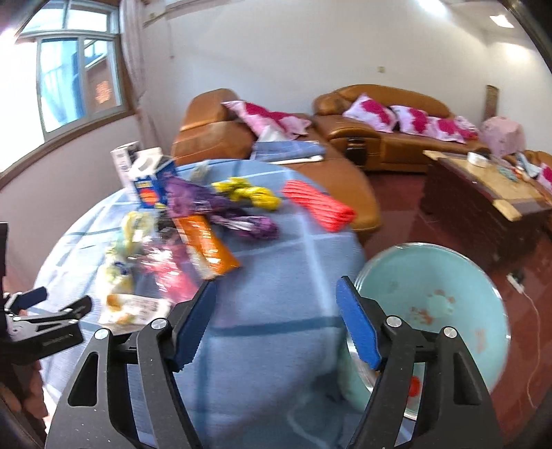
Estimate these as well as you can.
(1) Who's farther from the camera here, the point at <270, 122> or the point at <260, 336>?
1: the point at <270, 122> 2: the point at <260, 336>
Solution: 1: the point at <270, 122>
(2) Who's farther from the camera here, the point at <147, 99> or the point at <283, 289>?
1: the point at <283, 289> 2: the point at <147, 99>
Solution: 2: the point at <147, 99>
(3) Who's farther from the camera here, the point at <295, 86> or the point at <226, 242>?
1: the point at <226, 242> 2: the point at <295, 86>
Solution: 2: the point at <295, 86>
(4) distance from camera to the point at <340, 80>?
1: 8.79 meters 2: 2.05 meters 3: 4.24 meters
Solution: 2: 2.05 meters
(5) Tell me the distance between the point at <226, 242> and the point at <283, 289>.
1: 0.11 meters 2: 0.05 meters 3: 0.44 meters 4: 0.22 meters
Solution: 1: 0.11 meters
